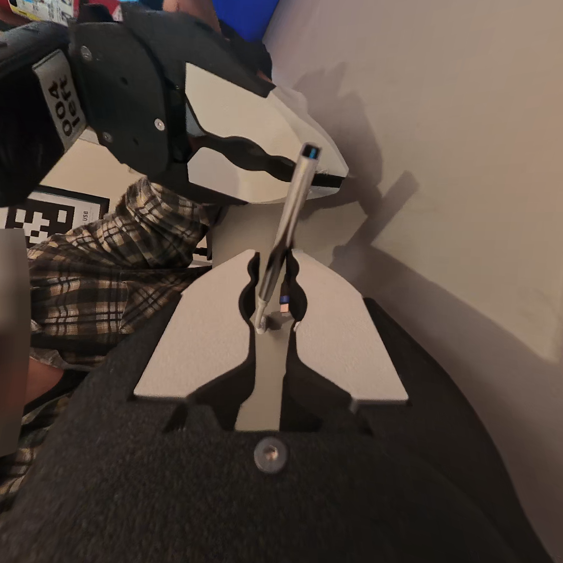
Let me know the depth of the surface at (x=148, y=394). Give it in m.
0.063
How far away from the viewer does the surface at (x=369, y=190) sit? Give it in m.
0.170
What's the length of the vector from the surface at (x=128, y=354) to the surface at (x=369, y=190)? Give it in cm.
16.0
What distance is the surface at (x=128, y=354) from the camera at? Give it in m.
0.071
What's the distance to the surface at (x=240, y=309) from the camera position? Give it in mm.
88
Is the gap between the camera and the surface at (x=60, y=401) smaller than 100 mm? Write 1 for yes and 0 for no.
0
